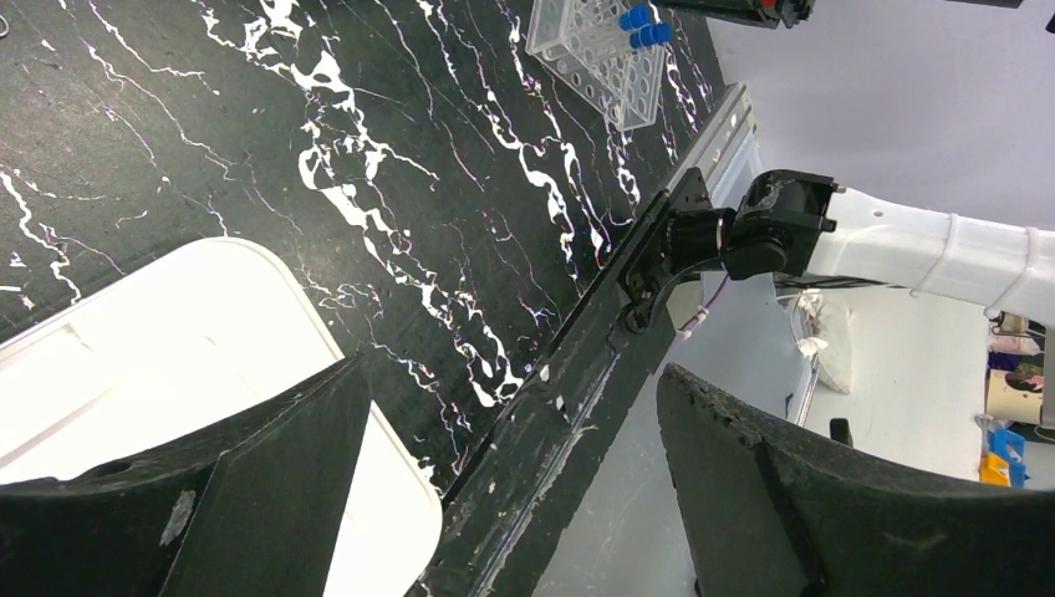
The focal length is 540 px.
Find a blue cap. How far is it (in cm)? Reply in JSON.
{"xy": [657, 34], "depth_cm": 36.2}
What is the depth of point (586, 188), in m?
0.457
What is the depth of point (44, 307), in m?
0.203
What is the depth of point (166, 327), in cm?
22.7
